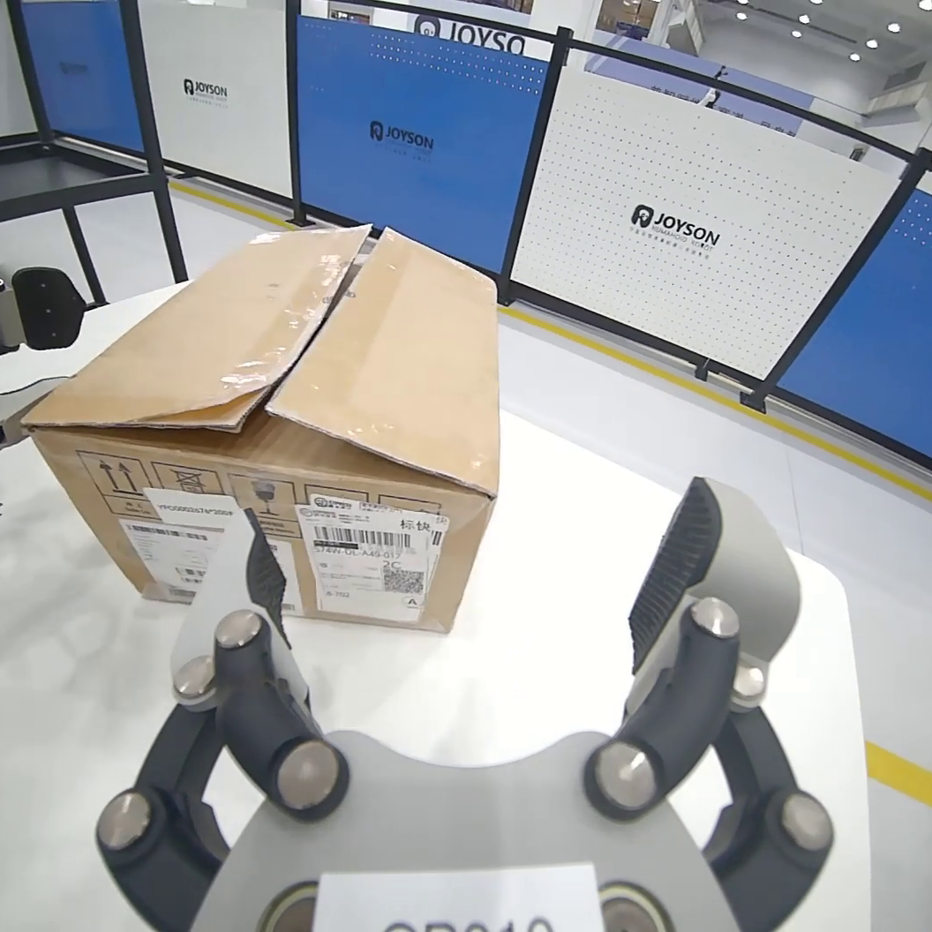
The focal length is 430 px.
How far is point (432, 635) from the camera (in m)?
0.337
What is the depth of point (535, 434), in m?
0.523
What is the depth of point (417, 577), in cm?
28.3
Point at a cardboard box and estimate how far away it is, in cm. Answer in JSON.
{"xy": [301, 387], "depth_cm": 22.1}
